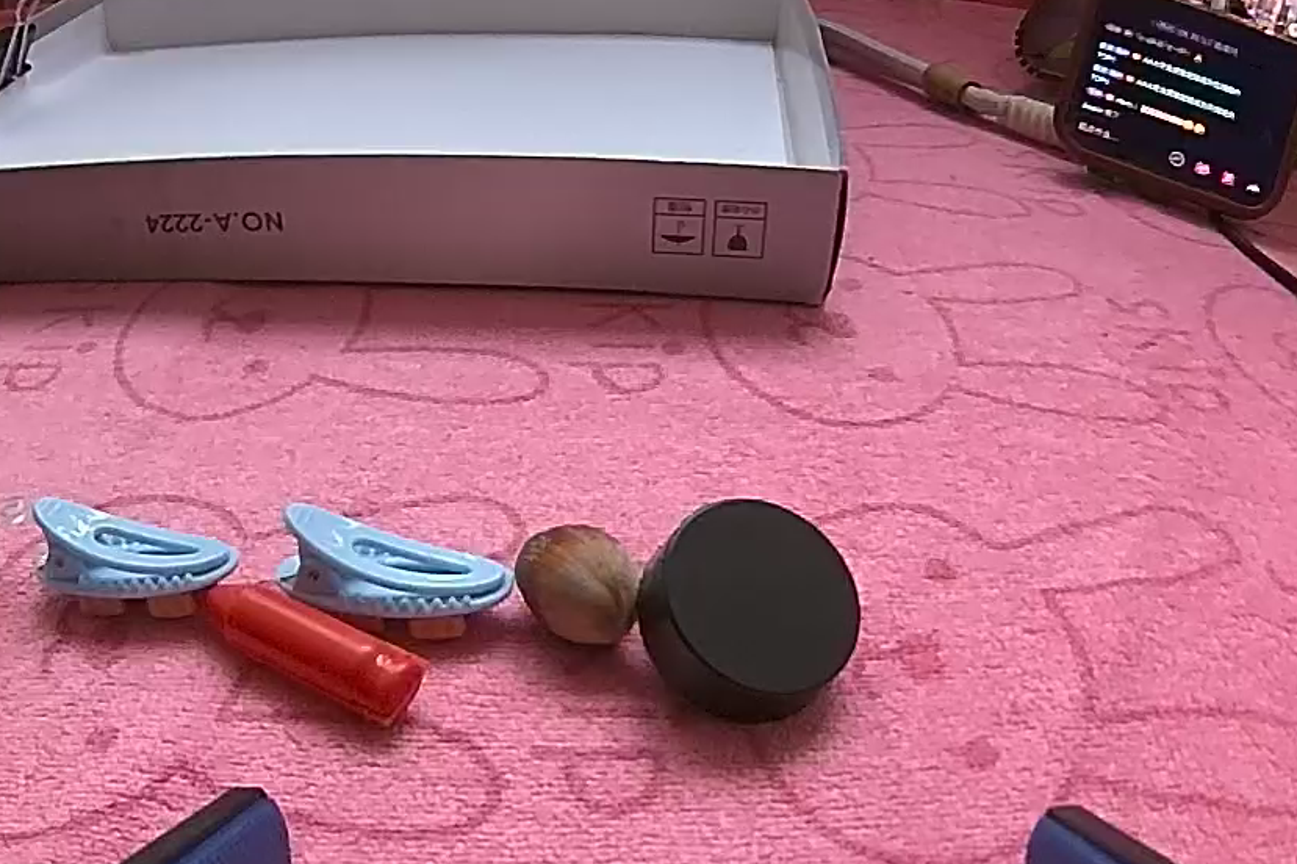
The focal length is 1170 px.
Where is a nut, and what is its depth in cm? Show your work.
Position in the image: (579, 587)
Opposite edges: (515, 574), (637, 594)
Size in the image = √((637 - 515)² + (594 - 574)²) = 124 px
Physical size ≈ 2.0 cm
Depth = focal length · physical size / size in the image = 1170 · 2.0 / 124 = 18.9 cm
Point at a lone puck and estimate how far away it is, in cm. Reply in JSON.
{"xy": [753, 612], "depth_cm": 17.5}
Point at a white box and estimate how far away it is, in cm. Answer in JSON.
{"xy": [366, 227], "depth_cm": 26.8}
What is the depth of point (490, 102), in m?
0.381
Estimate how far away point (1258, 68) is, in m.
0.324
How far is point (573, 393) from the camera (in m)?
0.248
